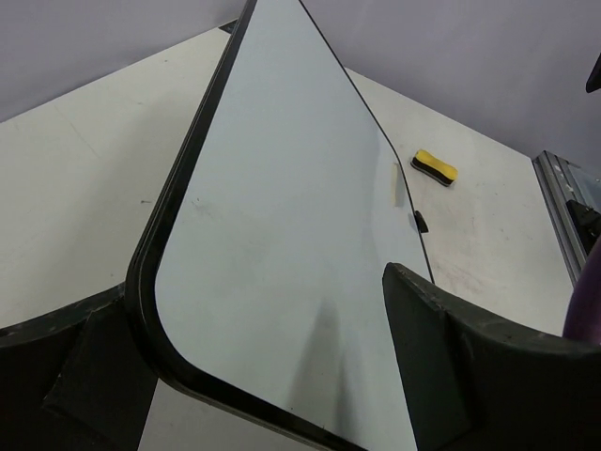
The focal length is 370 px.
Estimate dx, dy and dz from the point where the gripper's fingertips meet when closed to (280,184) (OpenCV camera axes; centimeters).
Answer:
(-0.1, -3.8, 2.5)

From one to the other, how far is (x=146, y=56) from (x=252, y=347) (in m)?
0.57

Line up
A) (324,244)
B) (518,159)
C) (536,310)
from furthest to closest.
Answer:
(518,159)
(536,310)
(324,244)

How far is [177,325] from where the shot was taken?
0.09 meters

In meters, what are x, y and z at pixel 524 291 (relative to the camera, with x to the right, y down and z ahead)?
(0.295, 0.080, 0.466)

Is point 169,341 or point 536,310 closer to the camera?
point 169,341

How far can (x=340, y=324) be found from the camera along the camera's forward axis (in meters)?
0.17

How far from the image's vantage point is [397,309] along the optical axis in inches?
5.11

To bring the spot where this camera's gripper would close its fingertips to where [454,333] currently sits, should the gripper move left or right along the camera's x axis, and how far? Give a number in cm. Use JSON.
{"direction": "right", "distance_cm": 4.2}

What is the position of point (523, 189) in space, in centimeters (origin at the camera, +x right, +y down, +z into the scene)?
(42.5, -7.3, 67.4)

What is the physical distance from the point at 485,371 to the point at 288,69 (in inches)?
9.27

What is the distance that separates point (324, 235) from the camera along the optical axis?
19.3cm

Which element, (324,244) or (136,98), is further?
(136,98)

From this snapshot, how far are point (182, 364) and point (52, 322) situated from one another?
1.24 inches

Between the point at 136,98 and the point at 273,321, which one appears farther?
the point at 136,98

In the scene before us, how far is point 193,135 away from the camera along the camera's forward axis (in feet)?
0.44

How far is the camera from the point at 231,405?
9.8cm

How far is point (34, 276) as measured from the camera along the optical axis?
0.28 meters

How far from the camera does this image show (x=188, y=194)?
0.387 feet

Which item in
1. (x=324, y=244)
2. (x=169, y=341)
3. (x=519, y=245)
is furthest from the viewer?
(x=519, y=245)

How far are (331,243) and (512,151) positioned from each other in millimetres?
757

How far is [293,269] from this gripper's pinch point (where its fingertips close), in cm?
0.6

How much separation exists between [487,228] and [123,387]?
1.811ft

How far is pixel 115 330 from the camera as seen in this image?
0.10m

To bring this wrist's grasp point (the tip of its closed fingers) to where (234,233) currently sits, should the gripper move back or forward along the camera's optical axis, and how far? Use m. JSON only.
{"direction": "back", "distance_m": 0.020}

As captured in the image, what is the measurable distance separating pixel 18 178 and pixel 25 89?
4.74 inches

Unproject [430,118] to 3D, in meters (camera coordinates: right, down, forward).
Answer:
(0.280, -0.225, 0.750)
